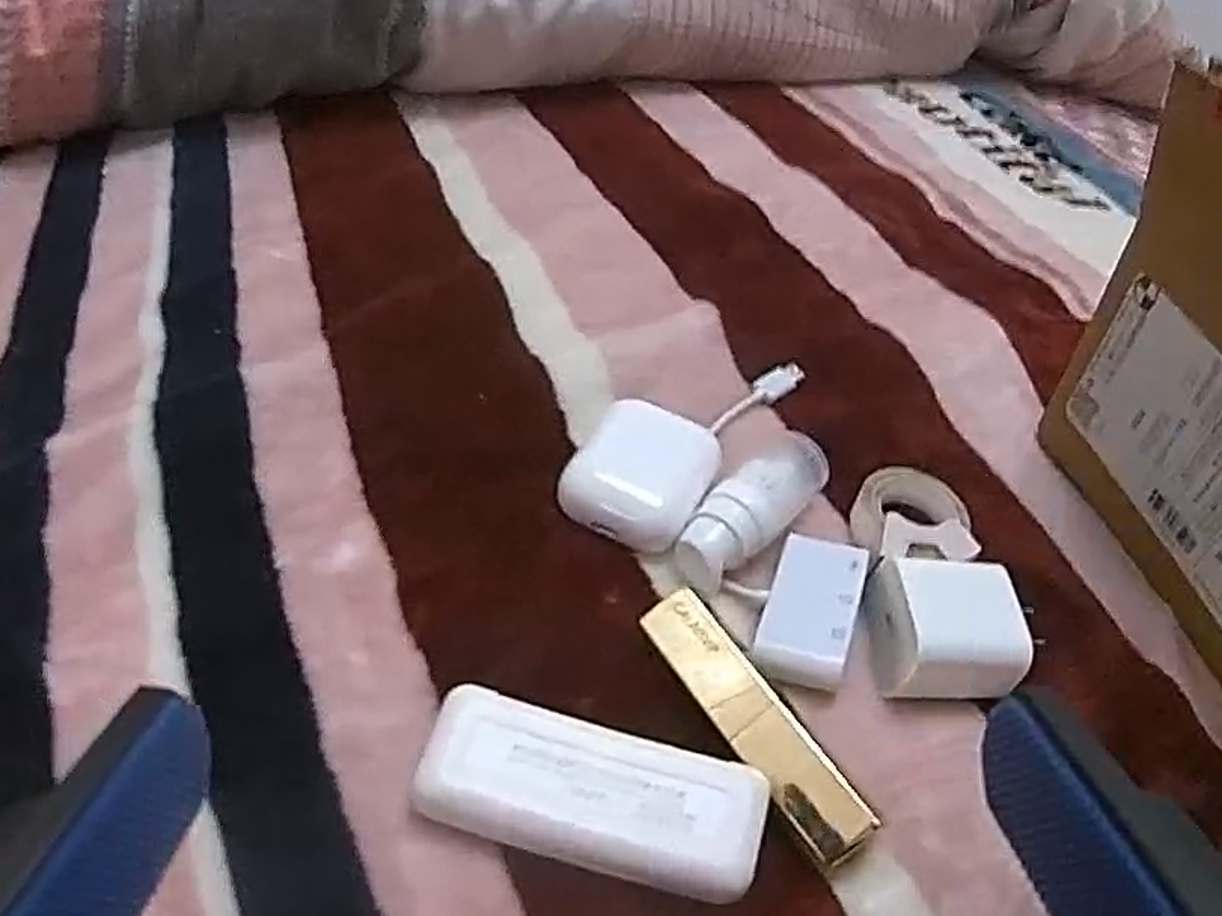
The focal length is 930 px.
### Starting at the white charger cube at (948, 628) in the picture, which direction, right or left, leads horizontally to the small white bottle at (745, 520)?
Left

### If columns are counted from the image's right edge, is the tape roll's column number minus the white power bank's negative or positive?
Negative

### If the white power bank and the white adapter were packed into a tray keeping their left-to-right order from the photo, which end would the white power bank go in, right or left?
Left

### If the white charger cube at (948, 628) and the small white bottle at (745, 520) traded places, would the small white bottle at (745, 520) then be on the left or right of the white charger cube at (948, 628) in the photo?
Right

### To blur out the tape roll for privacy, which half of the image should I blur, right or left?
Right

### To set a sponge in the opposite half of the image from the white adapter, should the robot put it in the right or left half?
Left

